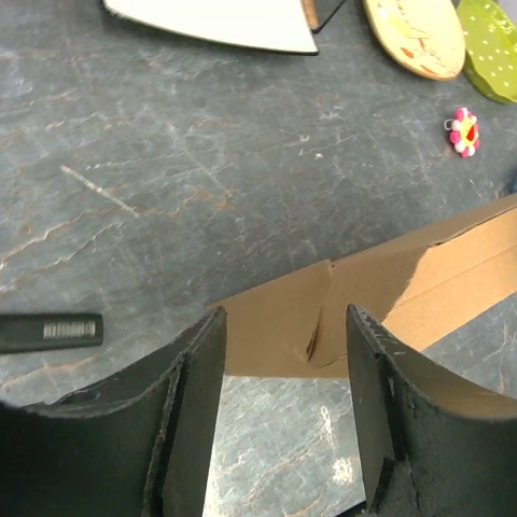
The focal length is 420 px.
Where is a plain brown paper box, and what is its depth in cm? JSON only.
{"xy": [424, 282], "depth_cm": 23.6}
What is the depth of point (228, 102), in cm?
41.9
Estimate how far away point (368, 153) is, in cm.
50.5
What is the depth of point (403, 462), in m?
0.07
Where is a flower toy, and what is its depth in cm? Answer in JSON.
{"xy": [462, 128], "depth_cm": 58.3}
